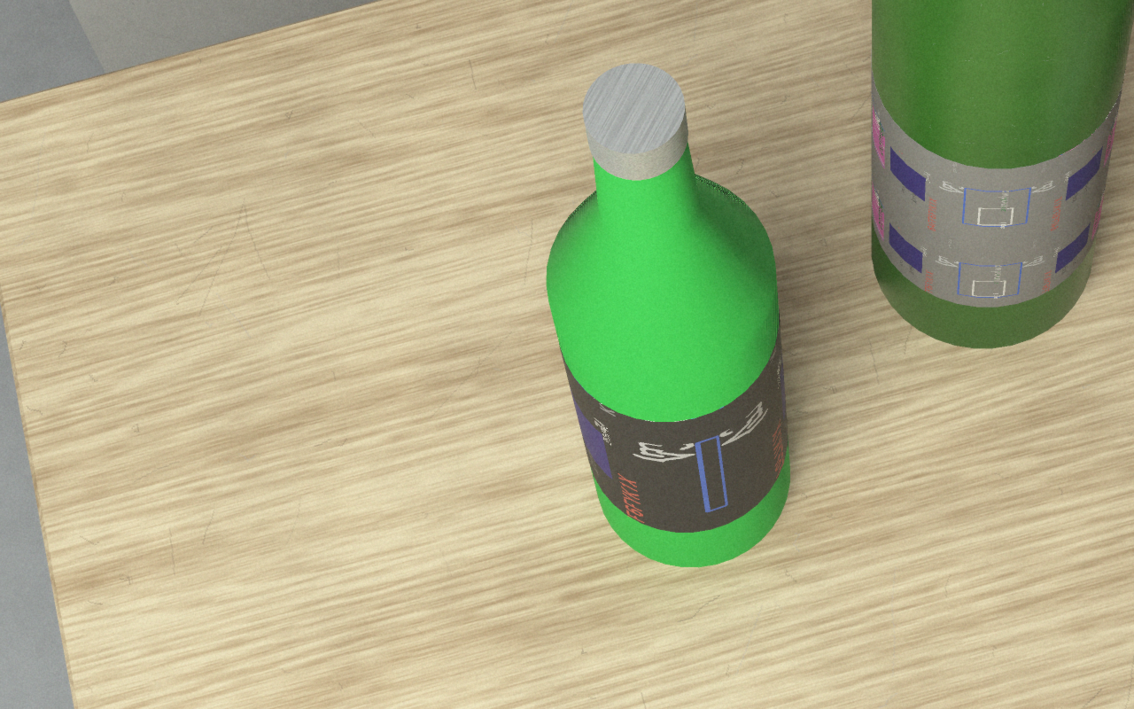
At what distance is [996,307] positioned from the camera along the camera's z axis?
3.495 feet

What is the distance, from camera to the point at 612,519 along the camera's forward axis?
1.07 metres

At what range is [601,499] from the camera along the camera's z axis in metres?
1.07

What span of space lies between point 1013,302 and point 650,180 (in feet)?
0.91

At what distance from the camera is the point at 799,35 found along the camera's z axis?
1.17m

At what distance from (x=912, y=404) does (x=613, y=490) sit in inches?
5.44

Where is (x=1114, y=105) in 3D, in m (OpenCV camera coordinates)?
(0.189, -0.086, 0.966)

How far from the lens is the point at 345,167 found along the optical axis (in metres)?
1.16

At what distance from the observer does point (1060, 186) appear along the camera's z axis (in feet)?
3.22

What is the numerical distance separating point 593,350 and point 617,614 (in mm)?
193

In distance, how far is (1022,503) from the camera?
107.4cm

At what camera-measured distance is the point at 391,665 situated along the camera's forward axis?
1073mm

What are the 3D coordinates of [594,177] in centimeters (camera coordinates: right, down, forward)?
(1.1, -7.3, 114.8)

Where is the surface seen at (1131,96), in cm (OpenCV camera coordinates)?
(23.0, -10.5, 113.9)

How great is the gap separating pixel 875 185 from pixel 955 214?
0.176 ft

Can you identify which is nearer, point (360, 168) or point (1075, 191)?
point (1075, 191)

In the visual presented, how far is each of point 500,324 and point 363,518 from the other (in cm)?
9.7

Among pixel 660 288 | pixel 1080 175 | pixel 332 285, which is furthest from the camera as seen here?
pixel 332 285

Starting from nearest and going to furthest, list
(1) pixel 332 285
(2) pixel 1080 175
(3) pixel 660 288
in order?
(3) pixel 660 288 < (2) pixel 1080 175 < (1) pixel 332 285

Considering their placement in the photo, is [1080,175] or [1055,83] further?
[1080,175]

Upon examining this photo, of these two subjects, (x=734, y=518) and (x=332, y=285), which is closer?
(x=734, y=518)

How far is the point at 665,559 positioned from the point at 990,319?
155mm

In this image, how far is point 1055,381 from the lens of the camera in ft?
3.58
